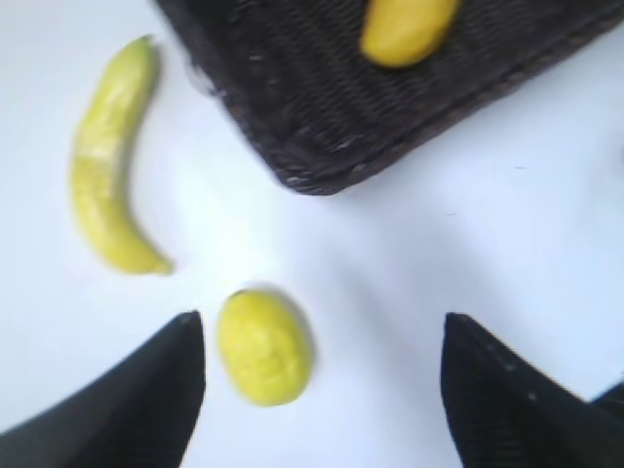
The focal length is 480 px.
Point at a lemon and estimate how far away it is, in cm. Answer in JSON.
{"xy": [264, 345], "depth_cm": 33.7}
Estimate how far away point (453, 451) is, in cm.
36.6
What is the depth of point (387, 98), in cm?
37.8
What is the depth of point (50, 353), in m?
0.392
